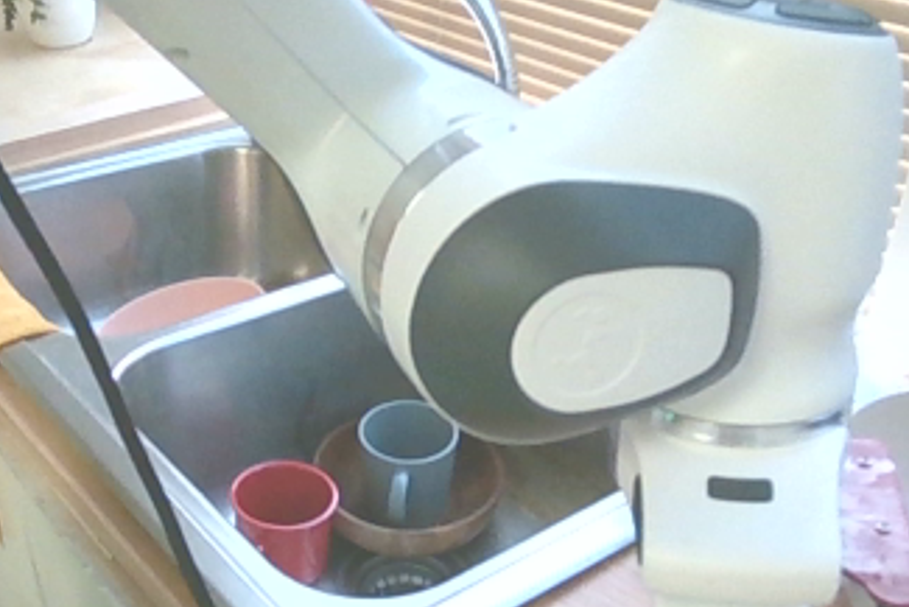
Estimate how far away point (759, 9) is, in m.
0.318
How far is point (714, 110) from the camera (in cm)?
31.8
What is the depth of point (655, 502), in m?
0.374
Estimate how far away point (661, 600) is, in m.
0.375
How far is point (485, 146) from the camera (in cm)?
33.1
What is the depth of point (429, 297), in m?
0.318
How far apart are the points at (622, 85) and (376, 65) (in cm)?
10.2
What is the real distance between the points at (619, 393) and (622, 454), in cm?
8.3
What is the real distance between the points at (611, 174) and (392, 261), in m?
0.069
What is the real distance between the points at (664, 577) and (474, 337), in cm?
11.1
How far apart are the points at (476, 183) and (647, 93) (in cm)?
5.7
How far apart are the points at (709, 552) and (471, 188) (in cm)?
14.1
